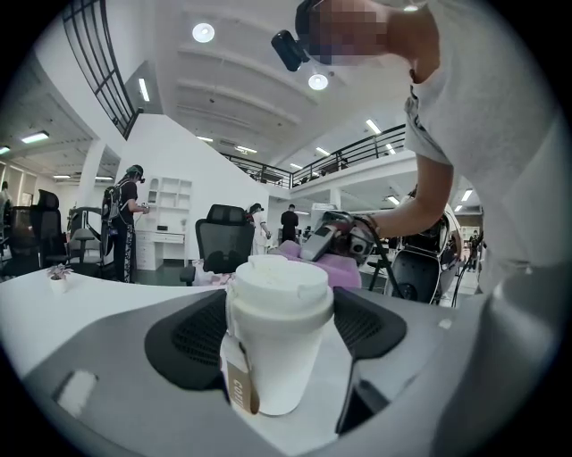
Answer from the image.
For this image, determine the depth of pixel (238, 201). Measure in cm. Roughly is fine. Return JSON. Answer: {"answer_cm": 328}
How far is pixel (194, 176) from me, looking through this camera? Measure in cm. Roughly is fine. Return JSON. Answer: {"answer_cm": 266}
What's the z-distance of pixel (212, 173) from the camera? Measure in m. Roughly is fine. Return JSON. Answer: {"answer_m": 2.89}
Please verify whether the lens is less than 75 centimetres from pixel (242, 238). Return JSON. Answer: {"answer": false}
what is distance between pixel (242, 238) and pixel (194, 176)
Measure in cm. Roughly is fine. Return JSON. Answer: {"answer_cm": 255}
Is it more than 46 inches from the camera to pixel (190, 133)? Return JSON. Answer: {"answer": true}
